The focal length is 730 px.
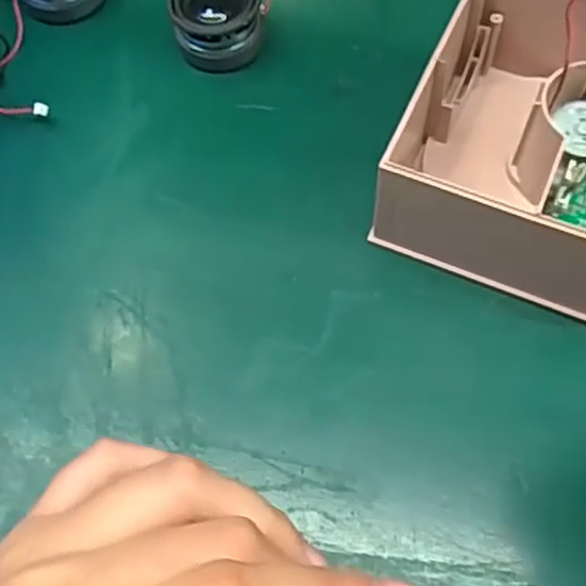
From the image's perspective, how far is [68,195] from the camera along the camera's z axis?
0.307 metres

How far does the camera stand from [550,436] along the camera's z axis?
0.252m

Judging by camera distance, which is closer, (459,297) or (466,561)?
(466,561)

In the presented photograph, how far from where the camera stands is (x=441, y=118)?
279 mm

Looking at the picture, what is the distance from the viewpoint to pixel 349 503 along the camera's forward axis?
0.807 feet

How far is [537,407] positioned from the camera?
0.258 m

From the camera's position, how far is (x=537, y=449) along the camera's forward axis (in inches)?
9.88

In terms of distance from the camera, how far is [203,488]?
0.168m

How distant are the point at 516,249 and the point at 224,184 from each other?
117 millimetres

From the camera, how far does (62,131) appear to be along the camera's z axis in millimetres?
315

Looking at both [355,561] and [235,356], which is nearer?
[355,561]

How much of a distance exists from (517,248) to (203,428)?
135mm

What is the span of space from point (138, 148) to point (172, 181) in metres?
0.023

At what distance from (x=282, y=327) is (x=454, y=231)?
0.248 ft

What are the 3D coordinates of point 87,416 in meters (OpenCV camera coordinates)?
(-0.075, 0.045, 0.267)

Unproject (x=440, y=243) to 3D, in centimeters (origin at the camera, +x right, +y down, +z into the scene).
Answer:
(5.7, -1.9, 28.4)

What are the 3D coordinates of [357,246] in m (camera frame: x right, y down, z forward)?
(0.025, -0.018, 0.287)

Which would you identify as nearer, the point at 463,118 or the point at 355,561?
the point at 355,561

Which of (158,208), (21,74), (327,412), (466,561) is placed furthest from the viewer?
(21,74)

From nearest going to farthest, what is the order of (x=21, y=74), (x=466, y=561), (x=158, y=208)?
1. (x=466, y=561)
2. (x=158, y=208)
3. (x=21, y=74)

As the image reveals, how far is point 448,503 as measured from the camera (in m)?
0.245

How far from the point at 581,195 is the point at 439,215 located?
52 millimetres

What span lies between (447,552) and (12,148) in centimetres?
23.7
